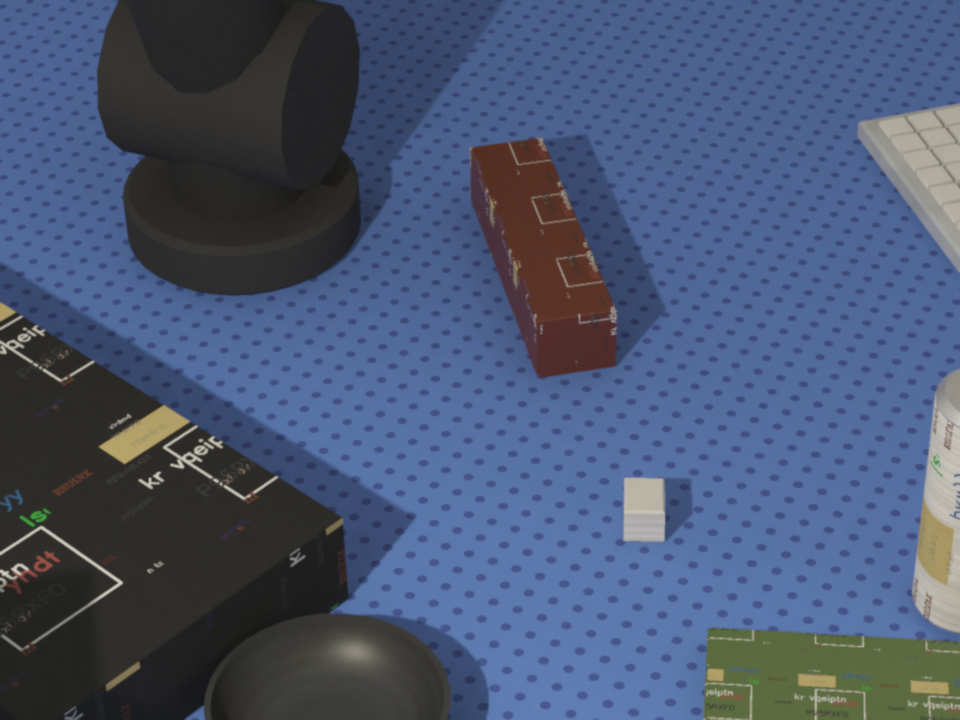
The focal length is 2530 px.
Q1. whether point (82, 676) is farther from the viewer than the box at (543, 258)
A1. No.

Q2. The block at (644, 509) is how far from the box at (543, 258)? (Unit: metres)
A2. 0.20 m.

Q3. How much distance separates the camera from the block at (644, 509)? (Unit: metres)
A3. 1.28 m.

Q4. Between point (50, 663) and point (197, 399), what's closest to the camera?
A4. Point (50, 663).

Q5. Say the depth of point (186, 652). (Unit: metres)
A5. 1.18 m.

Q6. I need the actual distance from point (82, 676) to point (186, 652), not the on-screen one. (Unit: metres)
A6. 0.05 m.

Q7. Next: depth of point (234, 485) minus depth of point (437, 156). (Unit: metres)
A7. -0.32 m.

